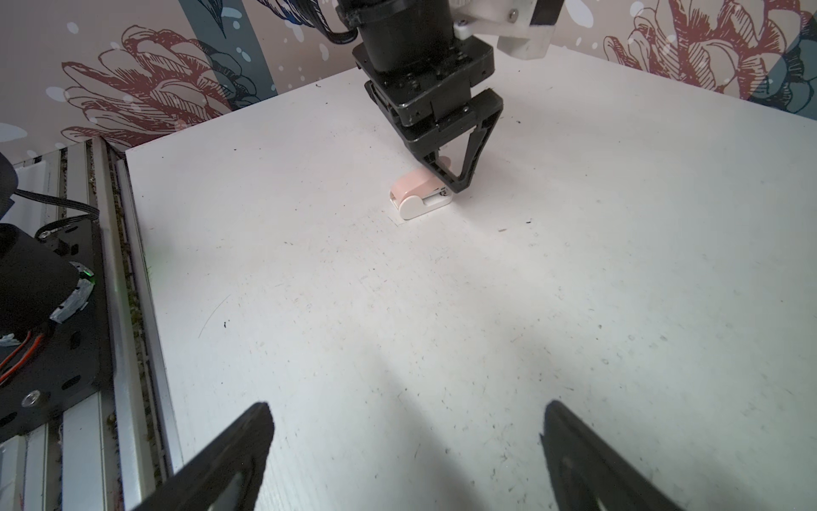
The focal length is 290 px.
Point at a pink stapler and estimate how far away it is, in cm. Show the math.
Location: (421, 194)
Edge pixels: (409, 172), (429, 211)
Size in the image = √((429 - 409)² + (211 - 172)²) = 44 px
True size ≈ 4.1 cm
Depth = focal length × true size / size in the image = 290 × 4.1 / 44 = 27.0 cm
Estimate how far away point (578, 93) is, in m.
0.425
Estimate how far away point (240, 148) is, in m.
0.387
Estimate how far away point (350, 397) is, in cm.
19.2
